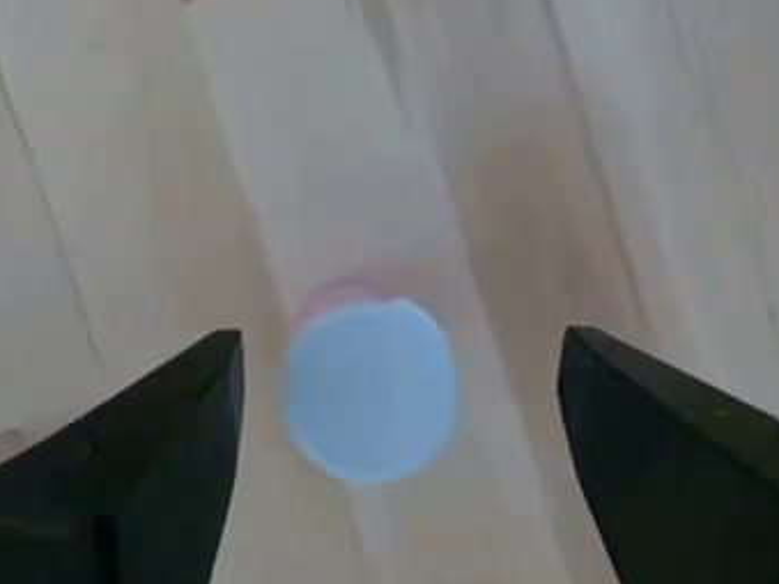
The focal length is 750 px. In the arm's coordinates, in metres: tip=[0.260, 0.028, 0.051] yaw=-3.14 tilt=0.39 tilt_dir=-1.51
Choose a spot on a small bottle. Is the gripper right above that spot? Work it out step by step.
Small bottle: at (368, 403)
Spot straight below the gripper: (408, 364)
Offset right in the image ≈ -0.006 m
Offset up in the image ≈ -0.005 m
Image right, in the arm's axes = (cos(yaw), sin(yaw)) = (cos(-3.14), sin(-3.14)) = (-1.000, -0.002)
Image up, in the arm's axes = (-sin(yaw), cos(yaw)) = (0.002, -1.000)
Move = offset right × image right + offset up × image up = -0.006 × (-1.000, -0.002) + (-0.005) × (0.002, -1.000) = (0.006, 0.005) m
Target = tip + move = (0.260, 0.028) + (0.006, 0.005) = (0.266, 0.033) m
Distance to move = √(0.006² + 0.005²) = 0.008 m
Lined up (within 0.02 m)? 0.008 < 0.02, so yes
